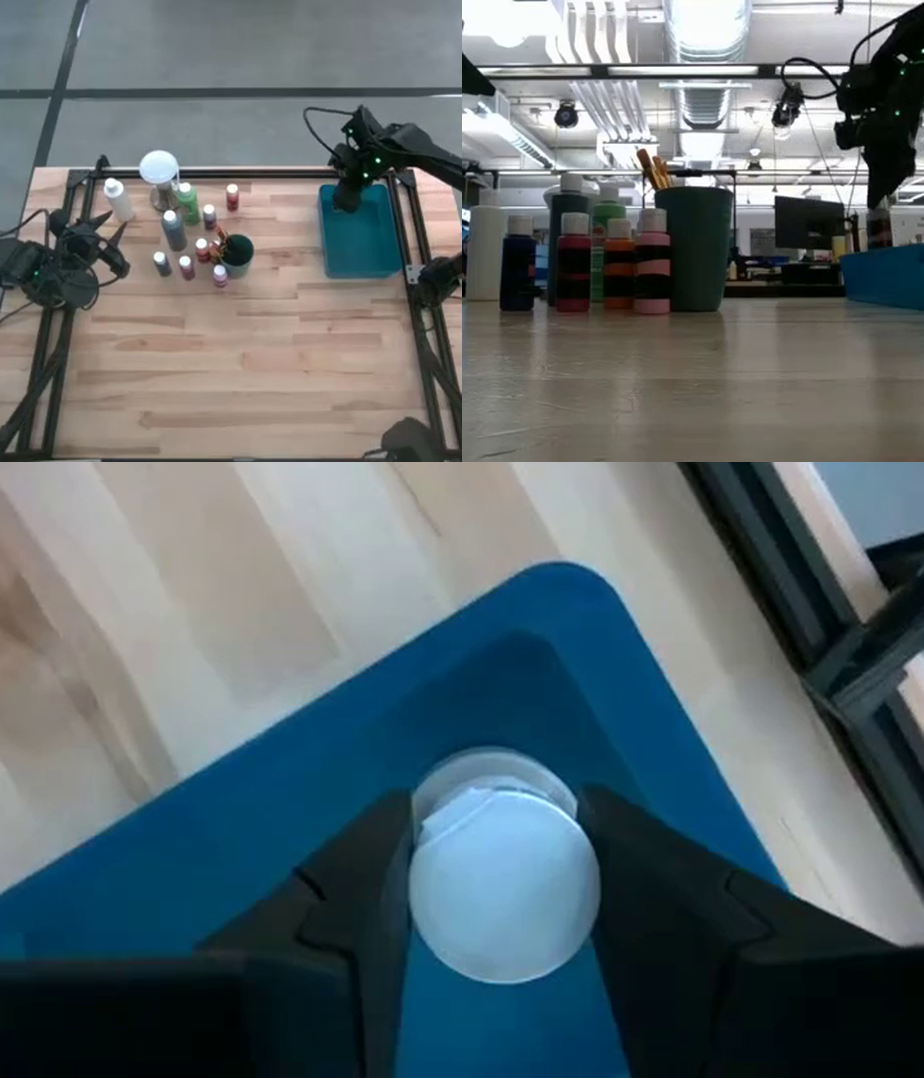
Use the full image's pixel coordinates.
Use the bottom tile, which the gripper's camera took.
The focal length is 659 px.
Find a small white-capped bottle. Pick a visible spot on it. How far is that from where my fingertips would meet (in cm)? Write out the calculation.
Where the fingertips would meet: pixel (510, 820), depth ≈ 10.9 cm
Small white-capped bottle: pixel (503, 878), depth ≈ 9.1 cm
Ahead = object depth - fingertip depth = 9.1 - 10.9 = -1.8 cm
Right of the fingertips ≈ -0.3 cm
Down from the fingertips ≈ 0.5 cm
Straight-line distance = sqrt(ahead^2 + right^2 + down^2) = sqrt((-1.8)^2 + (-0.3)^2 + 0.5^2) = 1.9 cm
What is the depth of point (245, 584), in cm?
24.0
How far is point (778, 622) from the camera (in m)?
0.234
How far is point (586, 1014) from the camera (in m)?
0.245
